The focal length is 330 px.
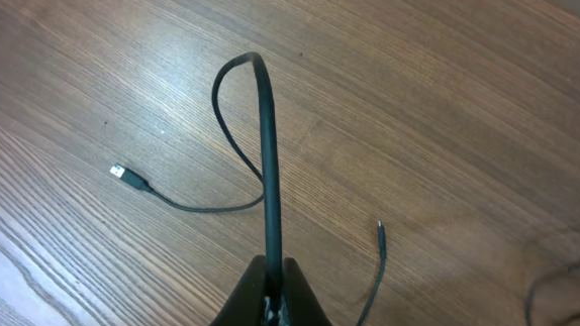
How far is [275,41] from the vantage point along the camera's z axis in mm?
399

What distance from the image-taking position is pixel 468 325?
35.8 centimetres

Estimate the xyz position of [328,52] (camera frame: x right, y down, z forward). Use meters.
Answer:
(0.047, -0.134, 0.398)

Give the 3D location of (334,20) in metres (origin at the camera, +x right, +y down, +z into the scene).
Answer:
(0.055, -0.176, 0.404)

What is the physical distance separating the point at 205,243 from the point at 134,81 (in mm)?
213

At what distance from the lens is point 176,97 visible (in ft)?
1.270

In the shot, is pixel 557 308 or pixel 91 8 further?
pixel 91 8

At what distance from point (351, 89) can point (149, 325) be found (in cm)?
35.1

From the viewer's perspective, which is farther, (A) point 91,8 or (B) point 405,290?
(A) point 91,8

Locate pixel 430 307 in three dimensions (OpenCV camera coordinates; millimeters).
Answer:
(152, 156, 360)

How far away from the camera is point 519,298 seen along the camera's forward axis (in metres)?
0.363

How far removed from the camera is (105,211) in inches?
14.46

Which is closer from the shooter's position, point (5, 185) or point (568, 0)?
point (5, 185)

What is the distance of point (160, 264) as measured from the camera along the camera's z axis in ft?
1.183

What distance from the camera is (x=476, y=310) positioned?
36.0cm

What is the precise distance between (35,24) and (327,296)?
486 millimetres

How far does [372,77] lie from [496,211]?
208mm

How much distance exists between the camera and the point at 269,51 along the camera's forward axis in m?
0.397

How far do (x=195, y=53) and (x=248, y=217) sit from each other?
20.8 cm

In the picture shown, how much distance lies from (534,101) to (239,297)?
1.488 feet

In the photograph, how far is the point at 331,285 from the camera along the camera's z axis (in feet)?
1.185
